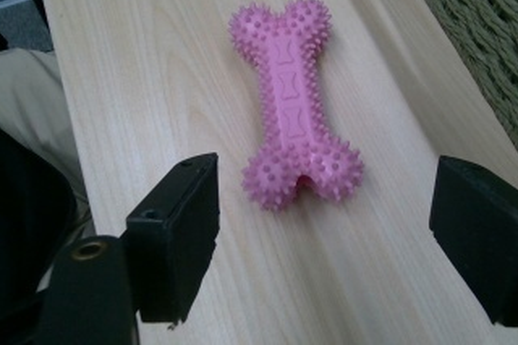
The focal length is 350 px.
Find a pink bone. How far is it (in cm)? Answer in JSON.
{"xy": [292, 102], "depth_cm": 17.6}
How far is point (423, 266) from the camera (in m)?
0.17
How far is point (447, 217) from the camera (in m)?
0.09
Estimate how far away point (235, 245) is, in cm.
18.0
